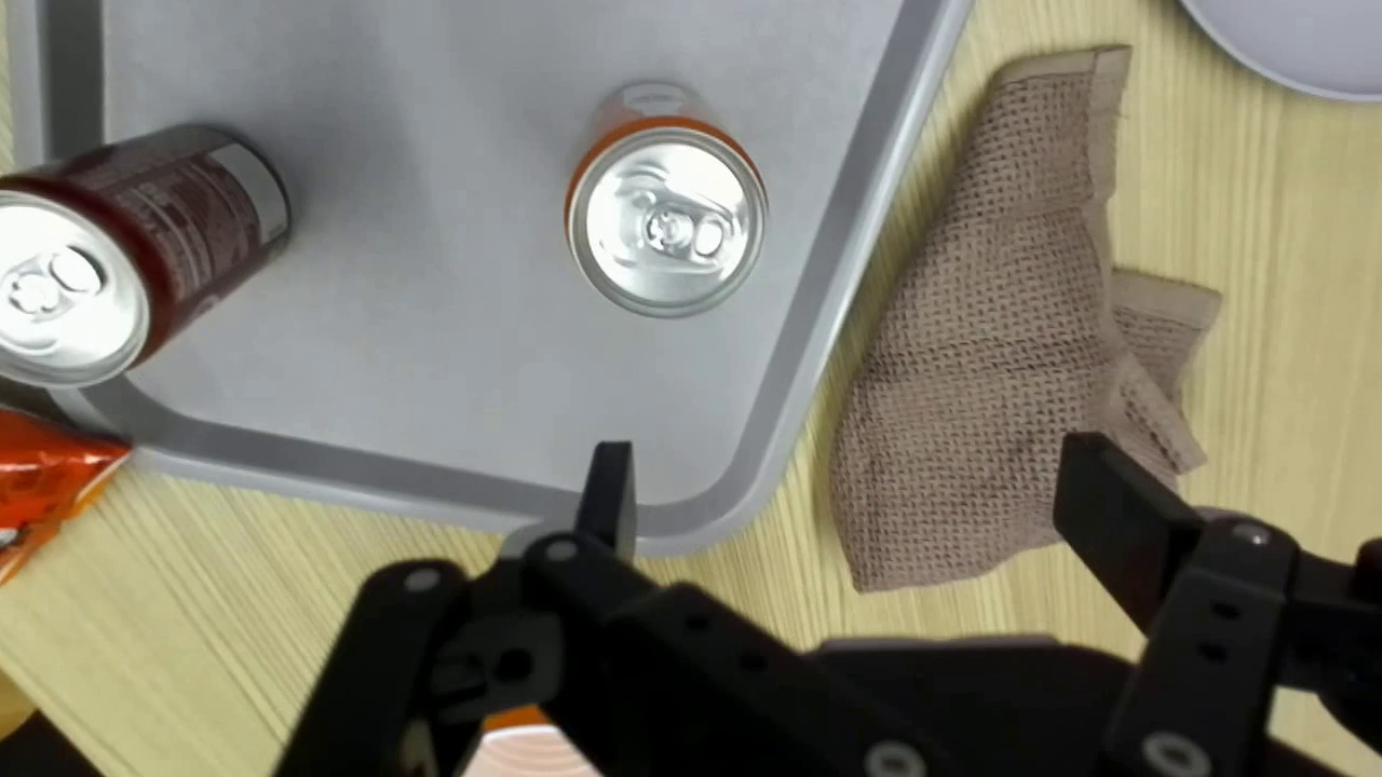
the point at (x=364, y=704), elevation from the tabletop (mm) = 254
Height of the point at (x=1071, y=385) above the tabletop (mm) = 54
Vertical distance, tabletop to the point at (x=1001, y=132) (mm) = 20
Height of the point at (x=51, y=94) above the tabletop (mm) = 15
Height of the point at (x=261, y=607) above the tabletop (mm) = 0
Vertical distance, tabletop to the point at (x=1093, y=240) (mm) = 19
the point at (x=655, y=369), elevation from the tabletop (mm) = 0
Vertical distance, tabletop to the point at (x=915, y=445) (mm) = 35
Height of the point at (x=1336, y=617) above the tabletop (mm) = 244
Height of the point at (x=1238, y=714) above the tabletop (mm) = 269
